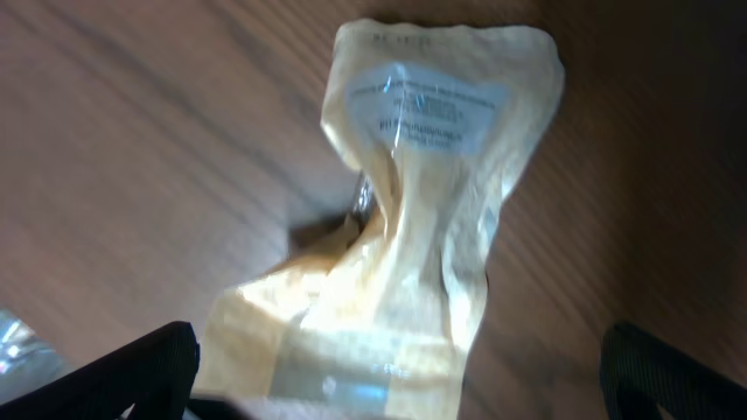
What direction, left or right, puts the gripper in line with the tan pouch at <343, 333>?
Left for the tan pouch at <343, 333>.
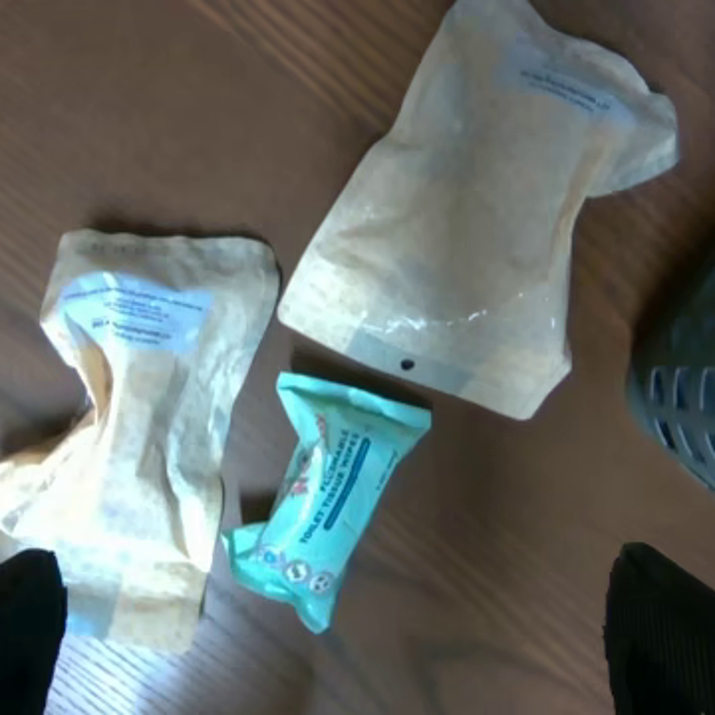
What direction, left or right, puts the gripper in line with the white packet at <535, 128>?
Right for the white packet at <535, 128>.
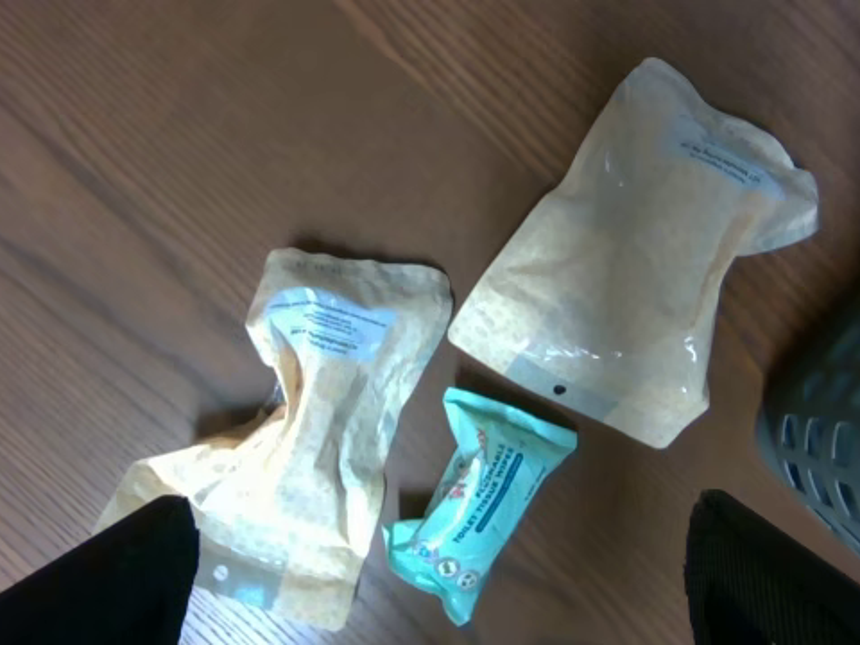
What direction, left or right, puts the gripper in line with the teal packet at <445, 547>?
Right for the teal packet at <445, 547>.
